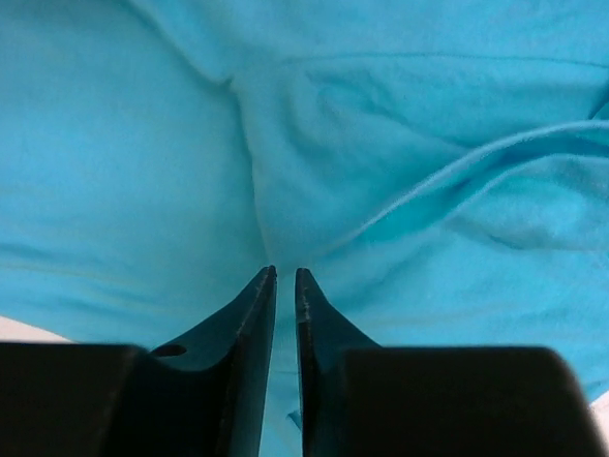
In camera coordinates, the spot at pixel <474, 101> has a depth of 165 mm.
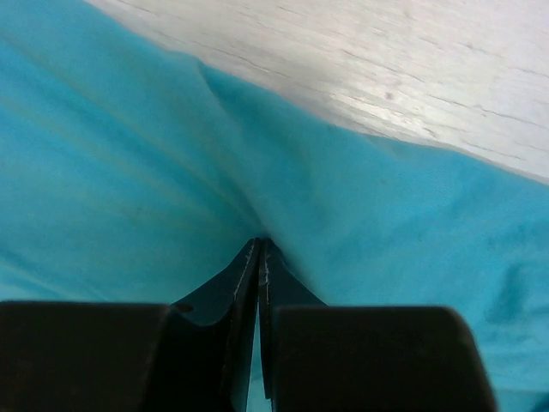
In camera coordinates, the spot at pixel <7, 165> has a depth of 142 mm.
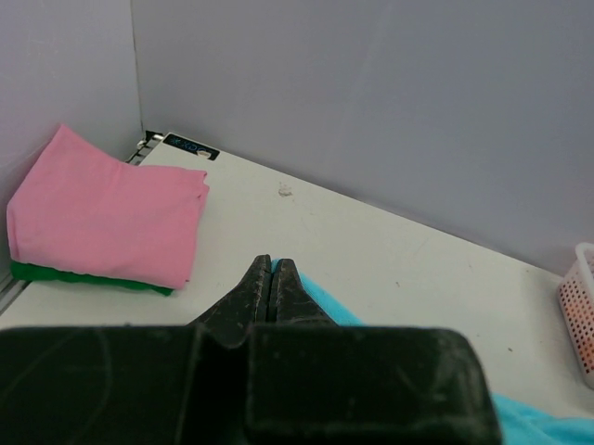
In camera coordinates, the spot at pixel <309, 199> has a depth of 707 mm.
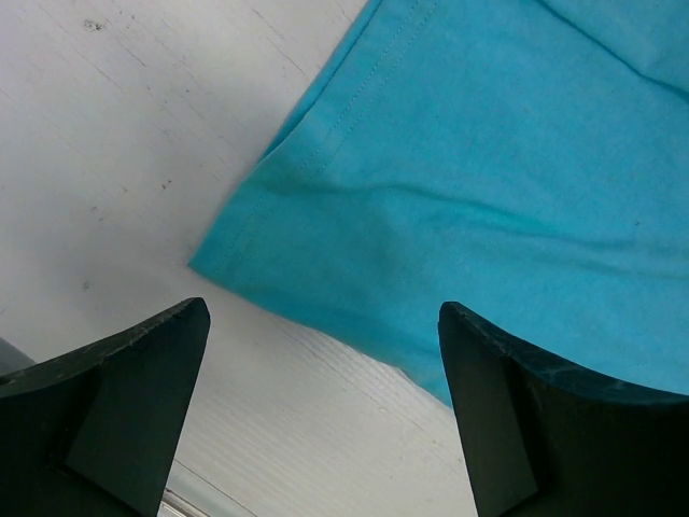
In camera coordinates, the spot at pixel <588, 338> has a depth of 200 mm.
